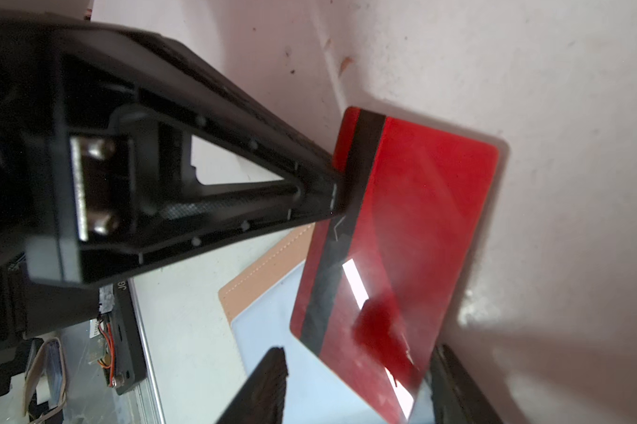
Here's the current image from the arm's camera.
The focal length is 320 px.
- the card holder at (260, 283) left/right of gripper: left
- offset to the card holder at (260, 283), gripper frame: left by 46 millimeters / down by 24 millimeters / forward by 58 millimeters
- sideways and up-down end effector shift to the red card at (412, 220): right by 18 millimeters / up by 34 millimeters
